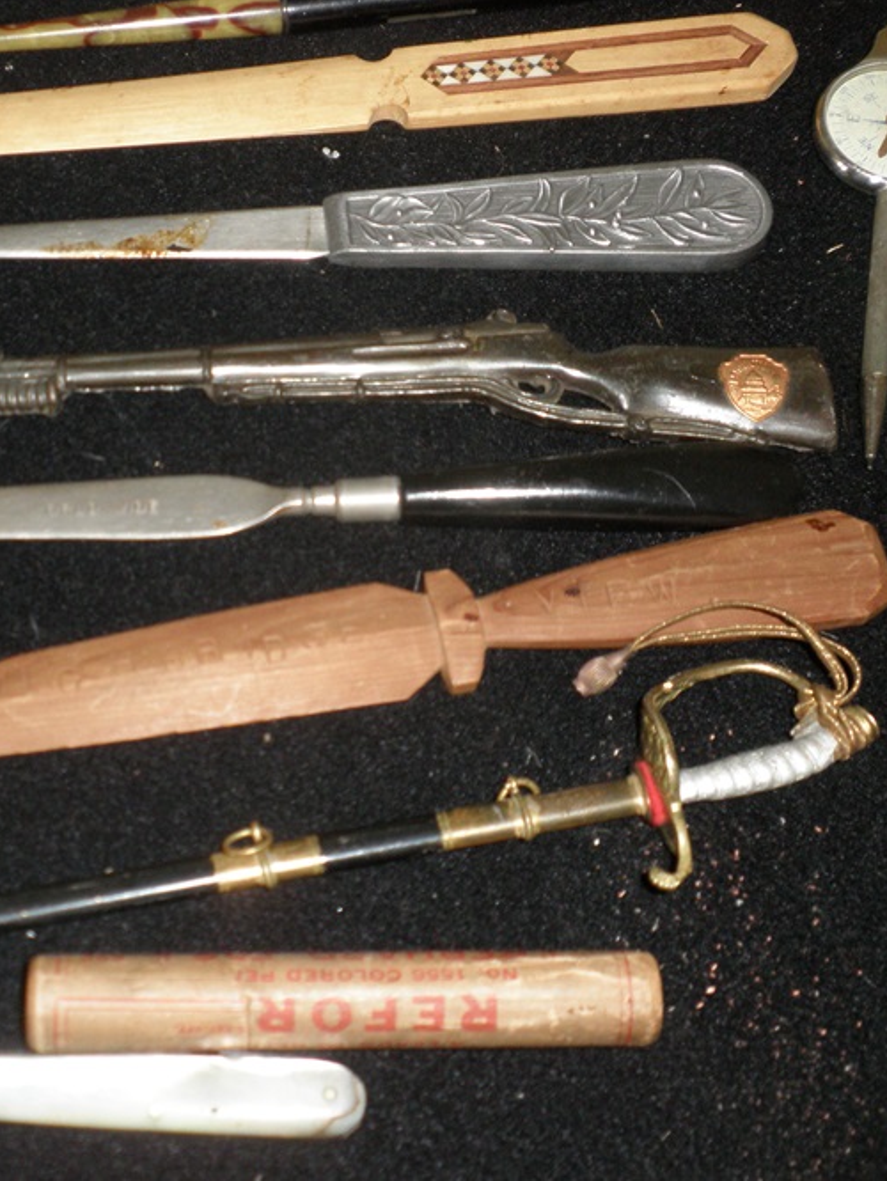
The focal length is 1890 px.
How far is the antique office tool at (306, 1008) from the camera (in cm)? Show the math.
Opposite edges: (25, 1000), (661, 1000)
True size across the view ≈ 10.3 cm
Size in the image = 661 − 25 = 636 px
Distance from the camera = focal length × true size / size in the image = 1890 × 10.3 / 636 = 30.6 cm
